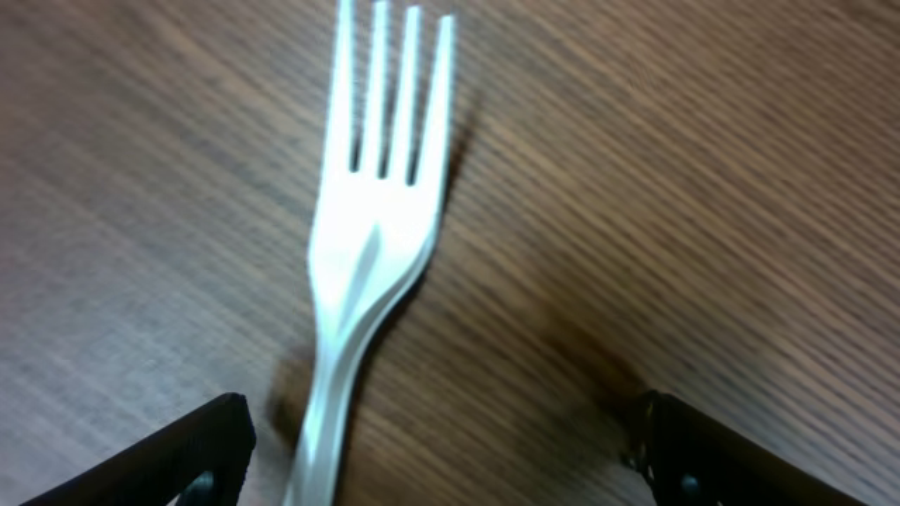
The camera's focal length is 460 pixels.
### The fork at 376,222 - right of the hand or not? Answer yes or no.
No.

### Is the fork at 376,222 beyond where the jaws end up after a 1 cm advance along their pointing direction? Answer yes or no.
Yes.

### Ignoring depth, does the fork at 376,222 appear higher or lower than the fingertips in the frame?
Higher.

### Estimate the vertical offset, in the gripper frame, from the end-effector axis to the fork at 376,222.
Up 3.4 cm.

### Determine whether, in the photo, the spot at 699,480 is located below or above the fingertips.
Below.

